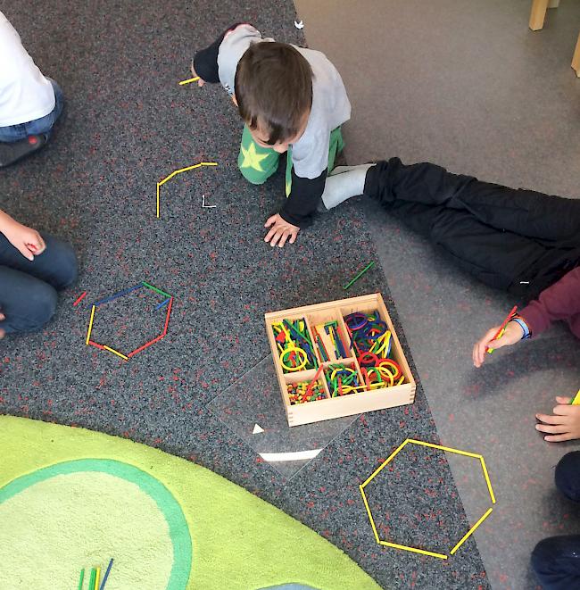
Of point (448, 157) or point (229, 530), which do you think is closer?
point (229, 530)

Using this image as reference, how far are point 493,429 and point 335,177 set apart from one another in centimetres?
63

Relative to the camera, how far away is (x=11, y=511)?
1.14 meters

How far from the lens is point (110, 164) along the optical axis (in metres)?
1.59

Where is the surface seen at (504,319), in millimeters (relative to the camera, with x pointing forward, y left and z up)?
(1320, -438, -51)

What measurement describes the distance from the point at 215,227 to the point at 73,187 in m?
0.37

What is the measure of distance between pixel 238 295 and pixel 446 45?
98 centimetres

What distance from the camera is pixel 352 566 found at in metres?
1.07

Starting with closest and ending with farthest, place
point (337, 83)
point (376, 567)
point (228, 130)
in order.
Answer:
point (376, 567), point (337, 83), point (228, 130)

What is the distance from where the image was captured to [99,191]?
61.0 inches

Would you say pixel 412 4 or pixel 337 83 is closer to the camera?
pixel 337 83

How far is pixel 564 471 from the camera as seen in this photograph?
1095mm

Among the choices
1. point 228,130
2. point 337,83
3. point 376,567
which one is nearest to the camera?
point 376,567

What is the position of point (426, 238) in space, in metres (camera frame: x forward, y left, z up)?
(1.44, -0.30, 0.12)

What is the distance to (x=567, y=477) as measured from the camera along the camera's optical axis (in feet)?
3.58

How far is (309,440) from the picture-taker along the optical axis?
1.21m

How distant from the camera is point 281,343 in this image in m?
1.26

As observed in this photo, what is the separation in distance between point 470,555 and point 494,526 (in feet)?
0.22

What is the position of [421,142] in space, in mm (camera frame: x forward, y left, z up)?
(1603, -326, 378)

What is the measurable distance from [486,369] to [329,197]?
496 mm

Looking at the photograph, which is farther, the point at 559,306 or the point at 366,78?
the point at 366,78

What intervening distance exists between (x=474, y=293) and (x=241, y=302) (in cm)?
49

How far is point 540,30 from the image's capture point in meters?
1.82
